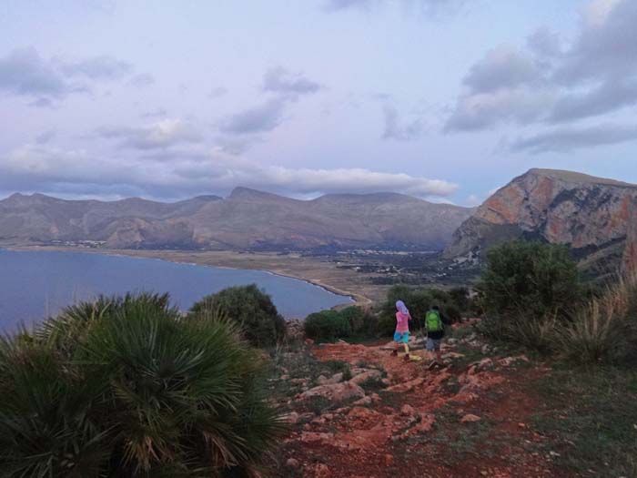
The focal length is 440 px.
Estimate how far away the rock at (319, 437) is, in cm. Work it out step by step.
Edges: (299, 436), (334, 439)
Physical span ≈ 39.8 cm
Span in the image = √((334 − 299)² + (439 − 436)²) = 35 px
Distance from the camera = focal length × physical span ÷ span in the image = 440 × 39.8 ÷ 35 = 500.3 cm
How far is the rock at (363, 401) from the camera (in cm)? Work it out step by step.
Edges: (353, 402), (372, 400)
Physical span ≈ 27.9 cm
Span in the image = √((372 − 353)² + (402 − 400)²) = 19 px
Distance from the camera = focal length × physical span ÷ span in the image = 440 × 27.9 ÷ 19 = 646.1 cm
